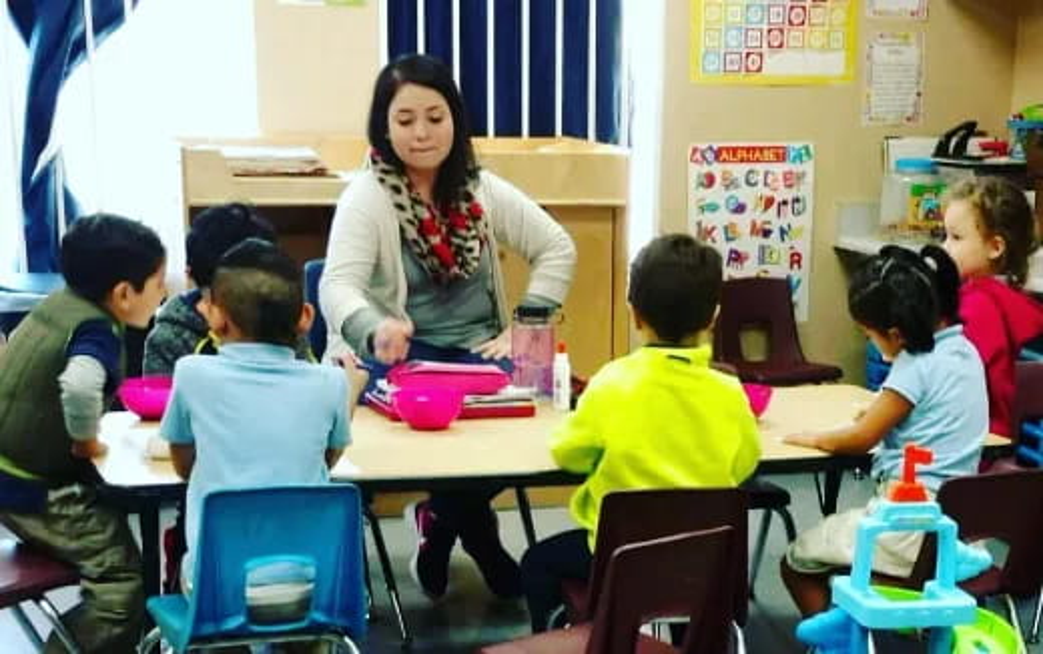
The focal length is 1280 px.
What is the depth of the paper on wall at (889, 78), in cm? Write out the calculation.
Edge pixels: (893, 32), (893, 124)
Actual span ~ 31.8 cm
Apparent span = 124 - 32 = 92 px
Distance from the camera = focal length * actual span / apparent span = 1280 * 31.8 / 92 = 442.4 cm
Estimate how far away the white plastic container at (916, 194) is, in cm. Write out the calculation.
Edge pixels: (912, 156), (912, 231)
Actual span ~ 25.4 cm
Apparent span = 231 - 156 = 75 px
Distance from the camera = focal length * actual span / apparent span = 1280 * 25.4 / 75 = 433.5 cm
